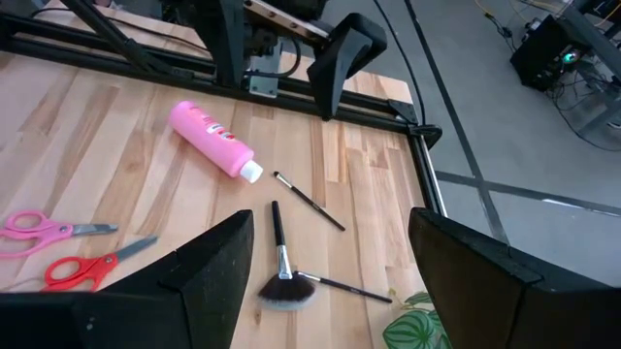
the white cap left/right from fingers:
3.7 inches left
the pink squeeze bottle side relative to gripper (left/right):
left
forward gap from the fingertips along the approach axis to the white cap:
13.1 inches
the pink squeeze bottle camera depth:
17.8 inches
